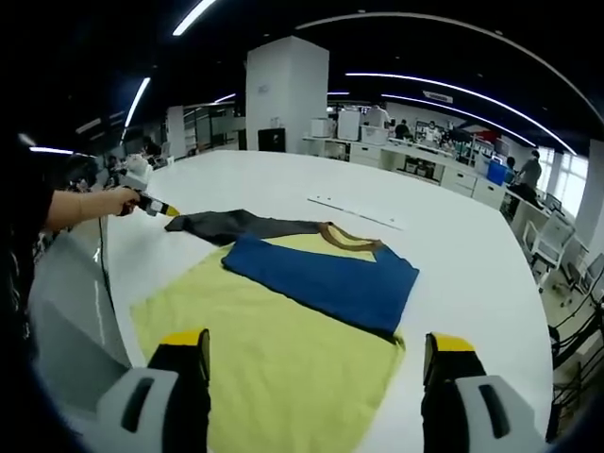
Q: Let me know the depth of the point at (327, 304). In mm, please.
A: around 268 mm
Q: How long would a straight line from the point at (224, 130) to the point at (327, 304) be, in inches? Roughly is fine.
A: around 261 in
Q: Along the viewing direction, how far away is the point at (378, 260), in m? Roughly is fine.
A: around 0.35 m
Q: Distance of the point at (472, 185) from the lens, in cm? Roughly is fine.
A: around 158 cm
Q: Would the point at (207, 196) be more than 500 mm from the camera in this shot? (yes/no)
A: yes
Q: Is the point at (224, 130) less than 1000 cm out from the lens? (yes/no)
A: yes
